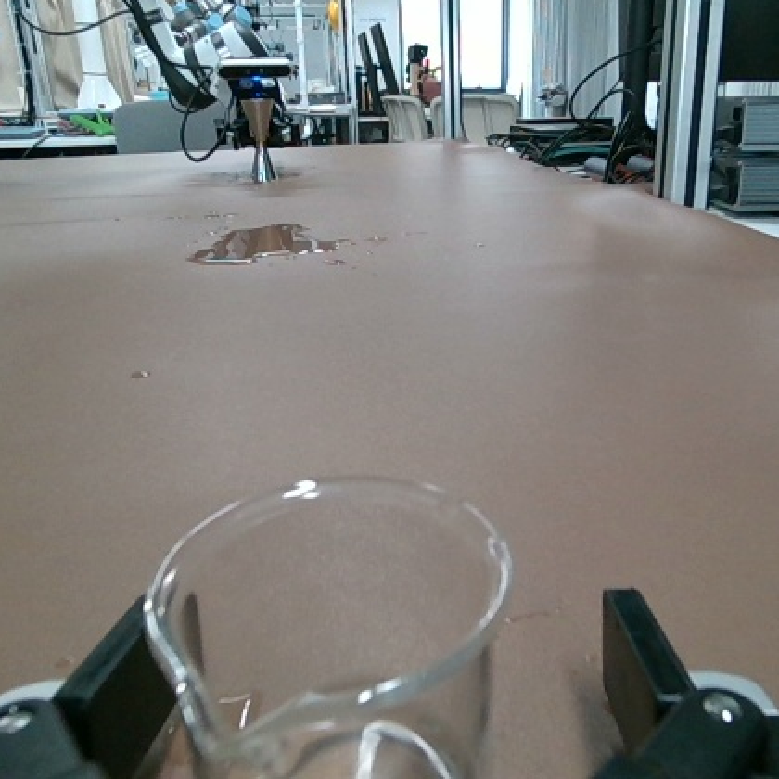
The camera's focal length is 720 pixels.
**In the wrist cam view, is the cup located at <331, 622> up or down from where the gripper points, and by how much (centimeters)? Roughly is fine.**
Down: 1 cm

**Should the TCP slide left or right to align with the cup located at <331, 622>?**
Left

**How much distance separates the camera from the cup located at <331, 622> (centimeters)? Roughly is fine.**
17 cm

